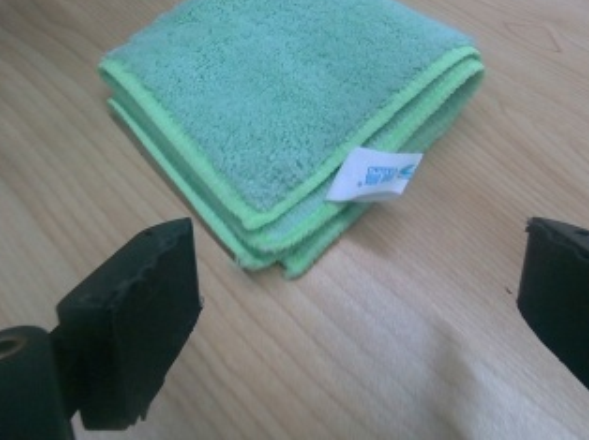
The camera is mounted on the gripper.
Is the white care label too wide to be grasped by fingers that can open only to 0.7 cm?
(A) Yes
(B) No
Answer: A
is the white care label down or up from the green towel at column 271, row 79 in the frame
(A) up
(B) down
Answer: B
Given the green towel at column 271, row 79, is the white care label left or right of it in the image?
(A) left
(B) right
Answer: B
